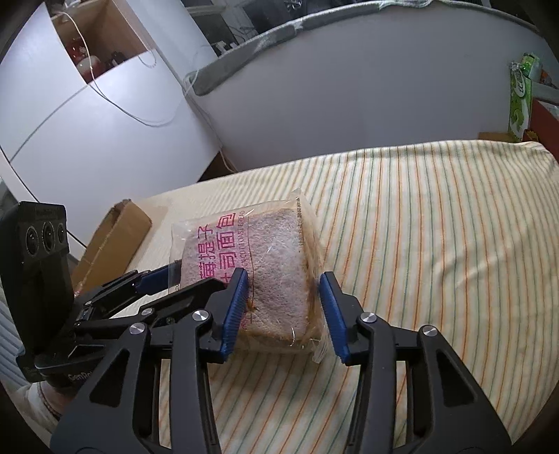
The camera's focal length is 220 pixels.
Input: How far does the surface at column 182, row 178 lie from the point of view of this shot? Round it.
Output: The depth is 65cm.
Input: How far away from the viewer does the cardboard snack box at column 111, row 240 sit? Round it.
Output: Roughly 27cm from the viewpoint.
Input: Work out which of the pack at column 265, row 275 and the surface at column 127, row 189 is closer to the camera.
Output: That's the pack at column 265, row 275.
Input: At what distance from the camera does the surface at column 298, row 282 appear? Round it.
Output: About 10cm.
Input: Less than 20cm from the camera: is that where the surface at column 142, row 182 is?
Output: No
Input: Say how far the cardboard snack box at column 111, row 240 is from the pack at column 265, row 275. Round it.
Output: Straight line: 31cm.
